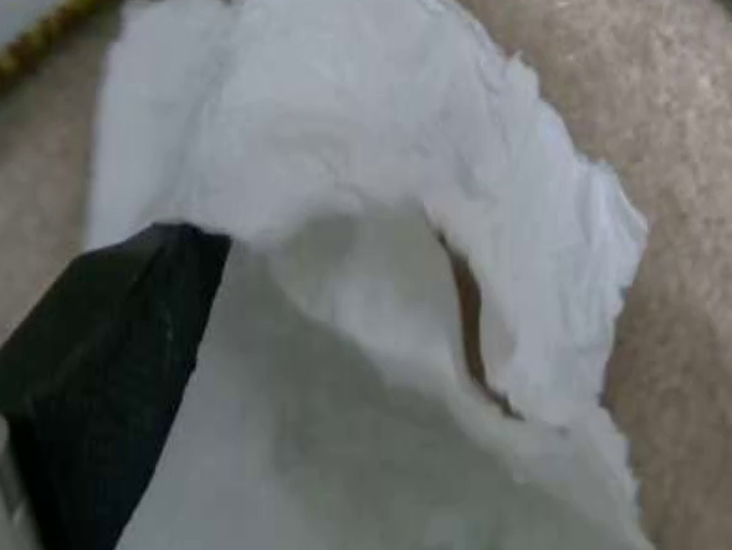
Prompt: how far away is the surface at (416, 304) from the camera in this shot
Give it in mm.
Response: 126 millimetres

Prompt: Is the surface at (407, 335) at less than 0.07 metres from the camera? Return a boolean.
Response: false

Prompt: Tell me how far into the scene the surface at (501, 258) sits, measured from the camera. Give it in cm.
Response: 12.8 centimetres

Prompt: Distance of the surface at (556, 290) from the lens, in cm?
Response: 12.9 centimetres

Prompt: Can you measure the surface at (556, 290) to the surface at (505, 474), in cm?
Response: 3.2 centimetres

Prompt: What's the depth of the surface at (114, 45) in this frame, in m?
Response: 0.149 metres

